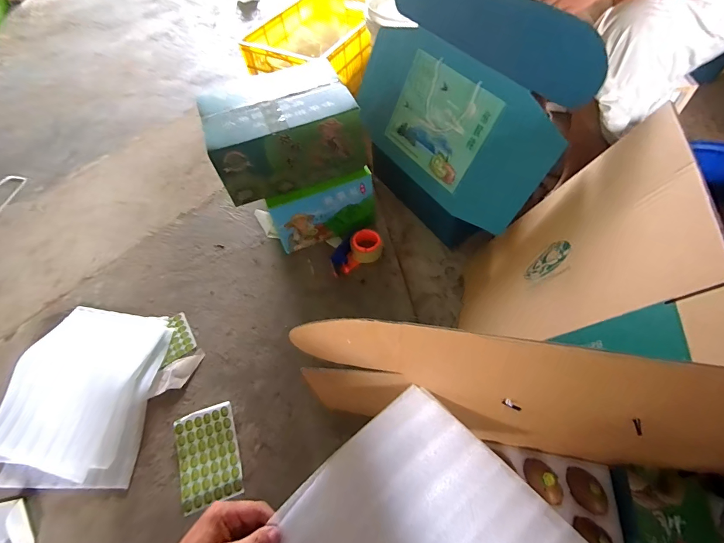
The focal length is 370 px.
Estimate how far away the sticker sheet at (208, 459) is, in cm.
76.6
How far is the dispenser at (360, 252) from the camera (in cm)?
98.8
